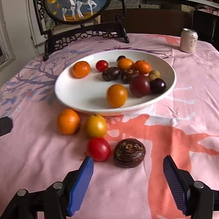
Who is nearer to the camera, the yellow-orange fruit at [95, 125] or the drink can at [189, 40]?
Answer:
It looks like the yellow-orange fruit is nearer.
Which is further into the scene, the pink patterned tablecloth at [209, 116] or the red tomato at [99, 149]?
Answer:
The pink patterned tablecloth is further.
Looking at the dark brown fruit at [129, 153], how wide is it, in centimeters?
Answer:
Probably around 4.0 centimeters.
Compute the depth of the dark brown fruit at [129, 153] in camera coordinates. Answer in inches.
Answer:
Close to 6.4 inches.
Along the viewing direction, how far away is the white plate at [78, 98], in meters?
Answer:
I'd estimate 0.259 meters.
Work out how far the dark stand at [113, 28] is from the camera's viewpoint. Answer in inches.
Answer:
I'd say 20.3 inches.
